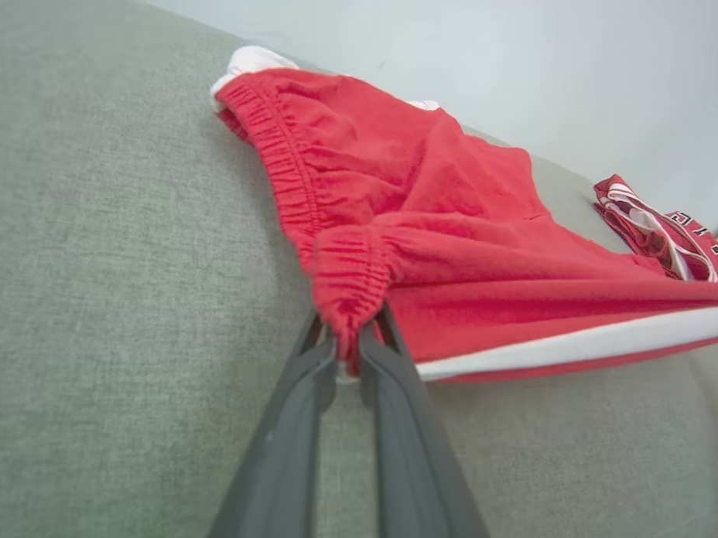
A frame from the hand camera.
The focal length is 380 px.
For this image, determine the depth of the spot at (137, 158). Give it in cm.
15.7

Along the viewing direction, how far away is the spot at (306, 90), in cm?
18.8

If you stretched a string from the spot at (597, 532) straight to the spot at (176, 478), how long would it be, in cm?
16.4

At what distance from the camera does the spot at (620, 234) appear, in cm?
40.6

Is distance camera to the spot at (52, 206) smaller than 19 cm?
Yes

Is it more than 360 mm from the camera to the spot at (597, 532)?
No

